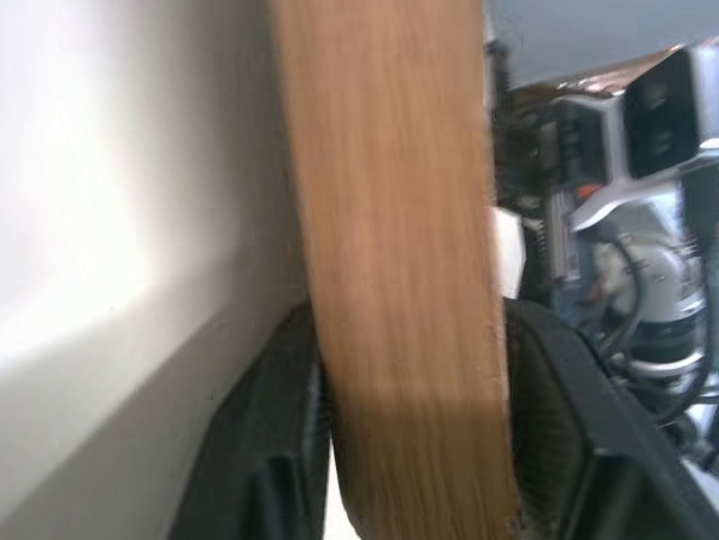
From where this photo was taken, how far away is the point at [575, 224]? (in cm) The estimated depth of the point at [575, 224] from the camera is 20.7 centimeters.
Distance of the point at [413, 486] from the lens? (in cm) The camera is separated from the point at [413, 486] by 6.8 centimeters.
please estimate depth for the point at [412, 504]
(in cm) The depth of the point at [412, 504] is 6.9 centimeters.
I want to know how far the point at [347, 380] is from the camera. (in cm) The range from the camera to the point at [347, 380] is 6.8 centimeters.
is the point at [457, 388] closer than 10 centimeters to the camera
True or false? True
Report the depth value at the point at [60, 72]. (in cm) Along the camera's viewing axis, the point at [60, 72] is 6.8 centimeters out.
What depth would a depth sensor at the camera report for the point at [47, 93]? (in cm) The estimated depth of the point at [47, 93] from the camera is 6.6 centimeters.
